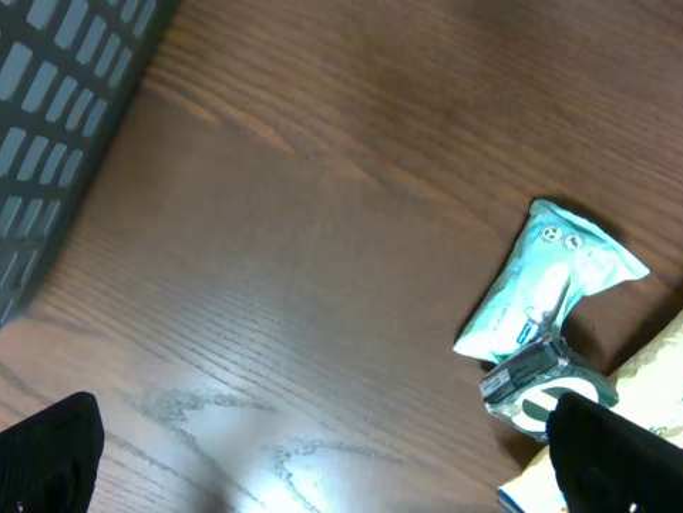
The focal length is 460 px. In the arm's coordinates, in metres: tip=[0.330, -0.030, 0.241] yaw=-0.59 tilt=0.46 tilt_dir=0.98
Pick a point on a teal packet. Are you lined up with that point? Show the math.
Teal packet: pixel (568, 262)
Going straight down, the gripper lands at: (318, 305)
Error right in the image ~ 0.168 m
Error up in the image ~ 0.033 m
Image right, in the arm's axes = (cos(yaw), sin(yaw)) = (cos(-0.59), sin(-0.59)) = (0.831, -0.556)
Image up, in the arm's axes = (-sin(yaw), cos(yaw)) = (0.556, 0.831)
Move = error right * image right + error up * image up = 0.168 * (0.831, -0.556) + 0.033 * (0.556, 0.831) = (0.158, -0.066) m
Goal = tip + move = (0.330, -0.030) + (0.158, -0.066) = (0.488, -0.096) m
Distance to move = sqrt(0.158**2 + (-0.066)**2) = 0.171 m
Lined up (within 0.02 m)? 0.171 >= 0.02, so no
